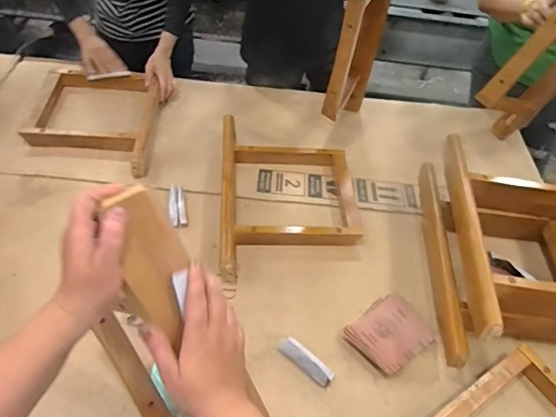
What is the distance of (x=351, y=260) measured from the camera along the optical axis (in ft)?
3.339

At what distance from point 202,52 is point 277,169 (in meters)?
1.309

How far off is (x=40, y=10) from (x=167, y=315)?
2009 mm

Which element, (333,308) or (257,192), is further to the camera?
(257,192)

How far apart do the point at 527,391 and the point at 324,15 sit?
1.074 metres

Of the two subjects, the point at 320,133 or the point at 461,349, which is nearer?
the point at 461,349

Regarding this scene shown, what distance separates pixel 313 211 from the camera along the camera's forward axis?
3.666ft

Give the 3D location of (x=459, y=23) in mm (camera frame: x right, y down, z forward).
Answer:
(695, -710, 1744)

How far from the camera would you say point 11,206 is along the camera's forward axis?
1084mm

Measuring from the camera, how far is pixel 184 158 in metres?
1.225

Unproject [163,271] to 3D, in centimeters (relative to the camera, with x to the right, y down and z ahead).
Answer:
(-11.5, 6.4, 46.1)

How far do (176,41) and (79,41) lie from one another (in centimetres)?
28.7

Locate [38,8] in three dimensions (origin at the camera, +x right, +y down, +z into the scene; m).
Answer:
(-1.036, -0.868, 1.978)

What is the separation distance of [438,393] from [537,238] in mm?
507

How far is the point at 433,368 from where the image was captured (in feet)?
2.872

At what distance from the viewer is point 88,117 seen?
1365 millimetres

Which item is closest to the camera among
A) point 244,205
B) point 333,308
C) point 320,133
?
point 333,308

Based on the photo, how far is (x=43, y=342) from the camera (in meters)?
0.421

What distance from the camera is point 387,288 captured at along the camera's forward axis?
0.990 metres

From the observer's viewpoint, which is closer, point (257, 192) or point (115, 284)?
point (115, 284)

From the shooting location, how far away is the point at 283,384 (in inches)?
32.99

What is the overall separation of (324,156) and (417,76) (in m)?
1.771

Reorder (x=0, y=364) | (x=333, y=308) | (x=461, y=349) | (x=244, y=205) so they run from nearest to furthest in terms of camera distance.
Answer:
(x=0, y=364) → (x=461, y=349) → (x=333, y=308) → (x=244, y=205)
